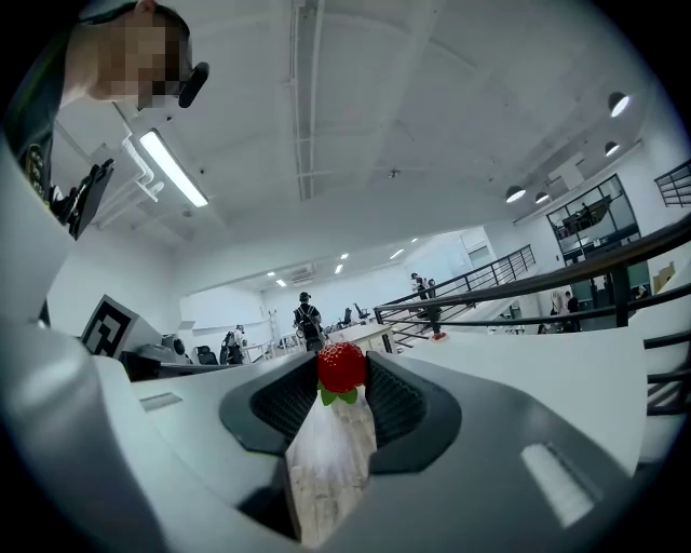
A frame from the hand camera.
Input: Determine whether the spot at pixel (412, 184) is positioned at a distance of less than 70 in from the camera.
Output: no
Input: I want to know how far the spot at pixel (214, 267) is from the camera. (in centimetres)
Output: About 253.9 cm.
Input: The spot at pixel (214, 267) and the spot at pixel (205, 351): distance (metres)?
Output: Estimated: 1.678 m.
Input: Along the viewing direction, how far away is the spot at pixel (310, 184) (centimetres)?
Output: Depth: 274.4 cm.
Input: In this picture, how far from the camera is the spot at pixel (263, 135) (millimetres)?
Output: Estimated at 1629 mm.
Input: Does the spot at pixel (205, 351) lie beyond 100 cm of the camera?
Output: yes
